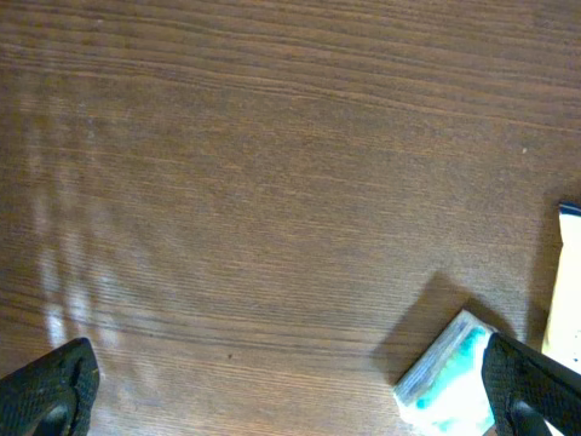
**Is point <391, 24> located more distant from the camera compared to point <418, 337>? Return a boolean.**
False

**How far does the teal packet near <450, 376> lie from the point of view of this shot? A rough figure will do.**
That's 9 inches.

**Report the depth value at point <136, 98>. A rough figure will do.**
About 9 inches from the camera.

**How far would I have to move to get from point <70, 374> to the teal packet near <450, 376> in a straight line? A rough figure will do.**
It's about 9 inches.

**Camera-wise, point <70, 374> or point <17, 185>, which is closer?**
Point <70, 374> is closer to the camera.

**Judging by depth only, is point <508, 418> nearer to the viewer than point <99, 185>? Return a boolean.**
True

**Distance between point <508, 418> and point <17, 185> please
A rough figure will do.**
About 11 inches.

